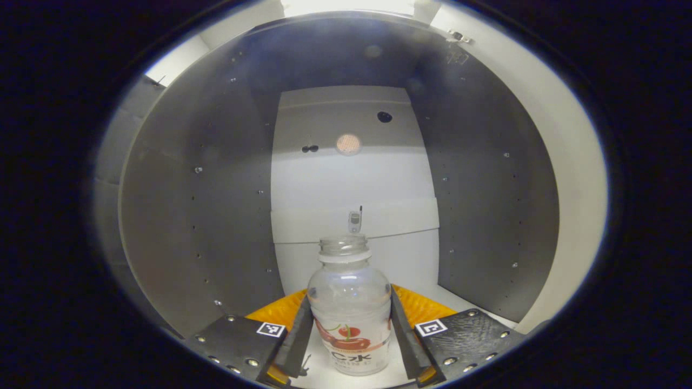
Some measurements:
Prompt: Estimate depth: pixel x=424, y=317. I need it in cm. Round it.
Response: 7

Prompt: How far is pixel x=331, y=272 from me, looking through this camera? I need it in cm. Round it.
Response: 10

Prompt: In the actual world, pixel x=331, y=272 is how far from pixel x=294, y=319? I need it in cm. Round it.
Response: 5

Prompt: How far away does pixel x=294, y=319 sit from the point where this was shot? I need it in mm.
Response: 81

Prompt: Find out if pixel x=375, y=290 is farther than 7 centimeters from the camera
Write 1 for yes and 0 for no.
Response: 1

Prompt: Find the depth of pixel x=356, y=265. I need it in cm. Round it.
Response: 10

